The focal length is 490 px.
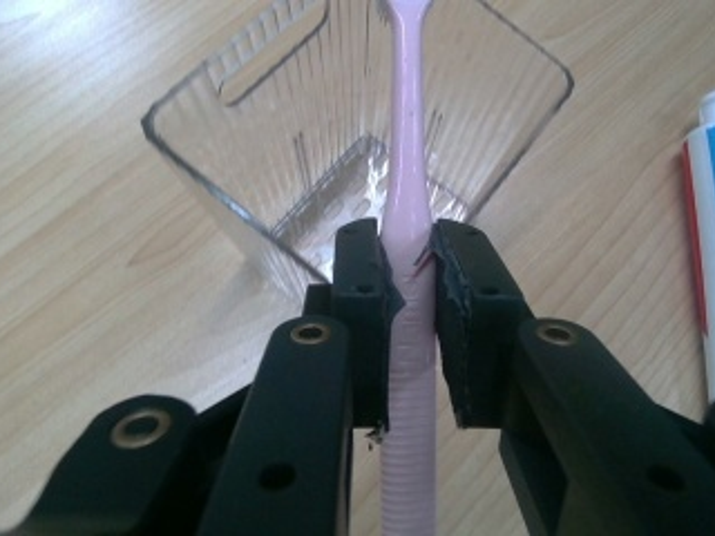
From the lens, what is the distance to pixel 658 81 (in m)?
0.288

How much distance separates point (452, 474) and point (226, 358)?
0.386 feet

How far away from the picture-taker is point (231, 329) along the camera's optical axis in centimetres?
23.6

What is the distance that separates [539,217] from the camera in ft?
0.845

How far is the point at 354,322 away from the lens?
8.4 centimetres

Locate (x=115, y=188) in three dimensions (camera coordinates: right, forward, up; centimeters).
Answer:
(-12.7, 25.7, 4.2)

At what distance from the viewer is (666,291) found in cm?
24.7

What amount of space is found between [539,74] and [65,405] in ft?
0.789

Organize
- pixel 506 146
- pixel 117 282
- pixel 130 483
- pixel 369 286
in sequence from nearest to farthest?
pixel 130 483 → pixel 369 286 → pixel 506 146 → pixel 117 282

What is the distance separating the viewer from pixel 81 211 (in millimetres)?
252

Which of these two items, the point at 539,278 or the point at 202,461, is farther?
the point at 539,278

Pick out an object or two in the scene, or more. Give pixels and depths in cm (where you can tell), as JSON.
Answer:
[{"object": "clear plastic box", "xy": [349, 135]}, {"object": "pink toothbrush", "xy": [407, 144], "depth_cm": 10.9}]

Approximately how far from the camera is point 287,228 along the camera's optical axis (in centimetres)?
24.8

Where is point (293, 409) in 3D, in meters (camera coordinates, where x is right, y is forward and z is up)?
(-0.008, 0.062, -0.018)

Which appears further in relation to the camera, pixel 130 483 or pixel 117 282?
pixel 117 282

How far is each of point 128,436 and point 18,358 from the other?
21.3 centimetres

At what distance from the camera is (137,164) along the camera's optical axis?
0.858 ft

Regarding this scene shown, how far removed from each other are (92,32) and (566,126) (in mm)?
283
